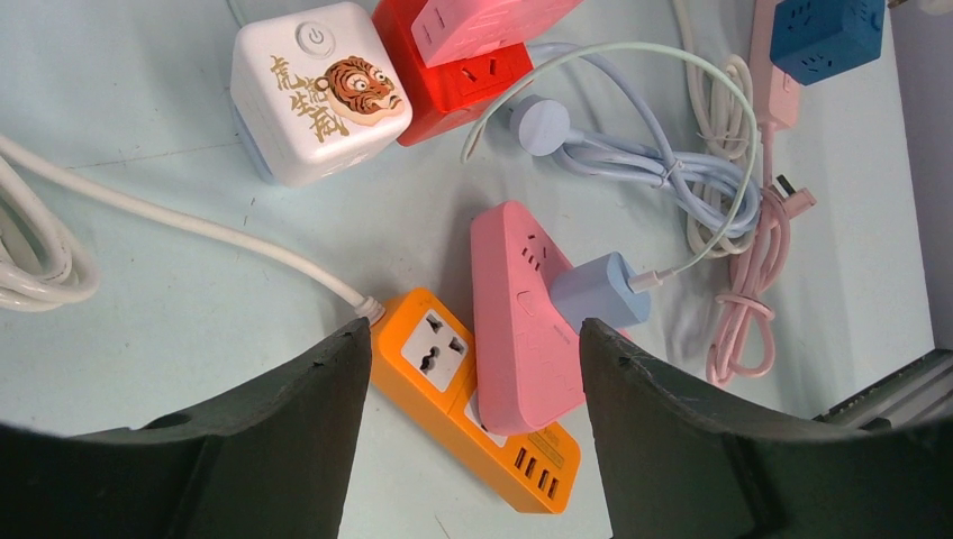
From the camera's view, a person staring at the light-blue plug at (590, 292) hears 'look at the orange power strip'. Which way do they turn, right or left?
Left
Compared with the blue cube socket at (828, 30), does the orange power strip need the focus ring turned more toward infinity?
No
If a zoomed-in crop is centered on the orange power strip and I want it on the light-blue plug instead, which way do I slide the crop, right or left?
Right
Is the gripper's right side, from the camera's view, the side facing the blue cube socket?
Yes
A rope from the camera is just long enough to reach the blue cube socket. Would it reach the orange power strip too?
Yes
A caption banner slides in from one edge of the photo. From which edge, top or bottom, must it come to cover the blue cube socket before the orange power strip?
Top
